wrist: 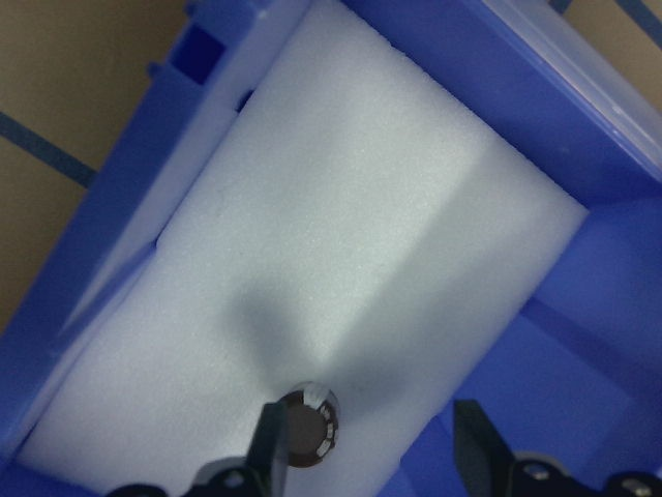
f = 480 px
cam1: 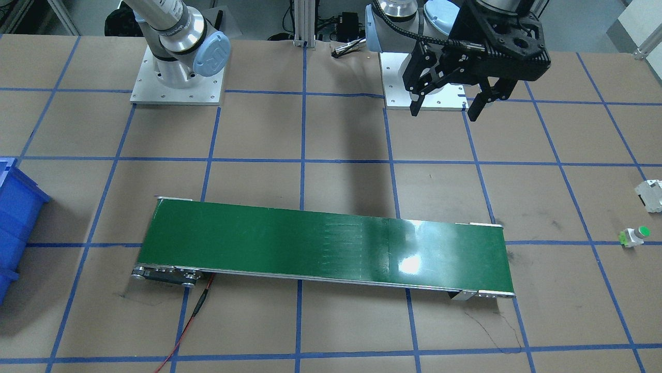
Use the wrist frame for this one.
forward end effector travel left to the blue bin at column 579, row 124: 1.8 inches
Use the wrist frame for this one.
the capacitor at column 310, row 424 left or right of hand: Left
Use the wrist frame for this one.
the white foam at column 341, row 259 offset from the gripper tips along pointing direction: 3.4 inches
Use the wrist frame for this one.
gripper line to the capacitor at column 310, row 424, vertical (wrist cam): 0.4 inches up
